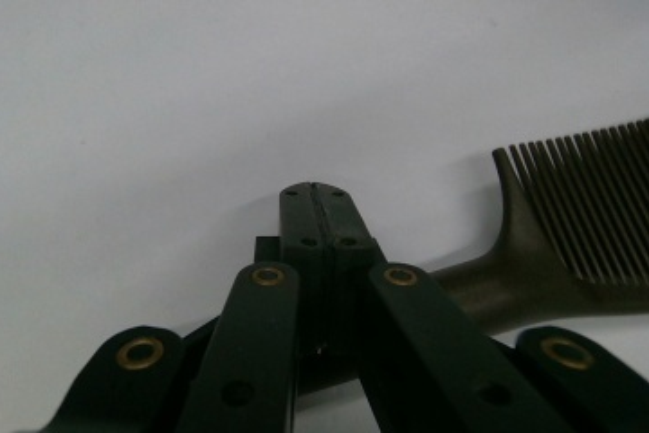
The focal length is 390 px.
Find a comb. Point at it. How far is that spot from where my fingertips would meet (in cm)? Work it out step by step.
Where the fingertips would meet: pixel (320, 239), depth ≈ 11.2 cm
Comb: pixel (572, 264), depth ≈ 8.5 cm
Ahead = object depth - fingertip depth = 8.5 - 11.2 = -2.7 cm
Right of the fingertips ≈ 5.3 cm
Down from the fingertips ≈ 0.4 cm
Straight-line distance = √(ahead² + right² + down²) = √((-2.7)² + 5.3² + 0.4²) = 6.0 cm
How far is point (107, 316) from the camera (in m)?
0.10
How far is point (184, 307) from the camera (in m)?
0.10
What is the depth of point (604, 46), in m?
0.12
